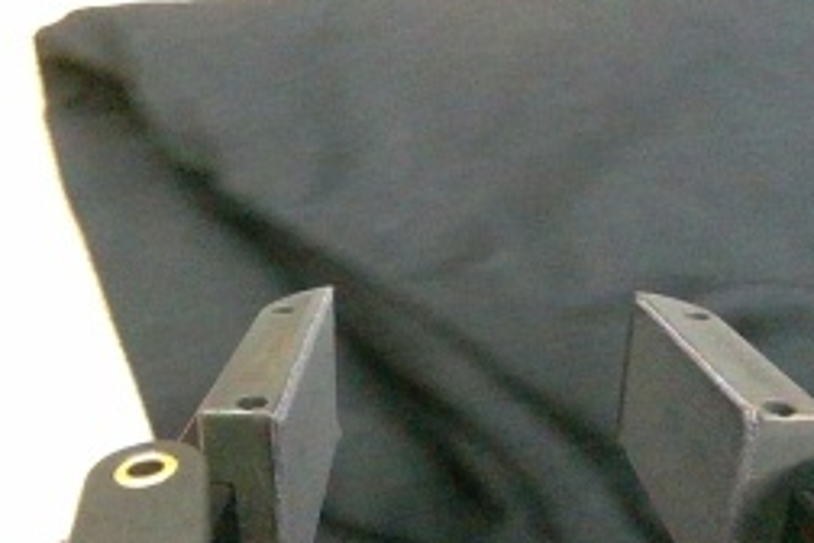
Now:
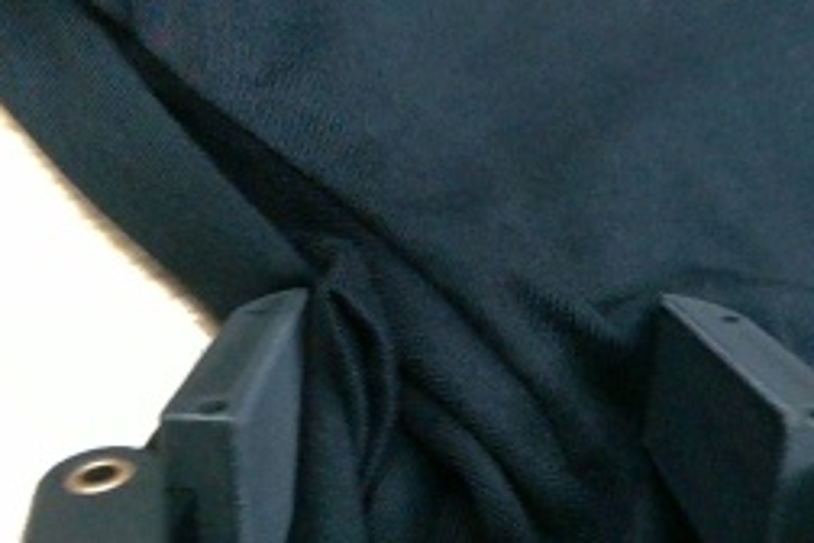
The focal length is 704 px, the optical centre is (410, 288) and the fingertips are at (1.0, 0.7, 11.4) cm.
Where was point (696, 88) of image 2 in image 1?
[660, 138]
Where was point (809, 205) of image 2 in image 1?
[776, 211]
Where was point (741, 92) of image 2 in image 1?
[701, 133]
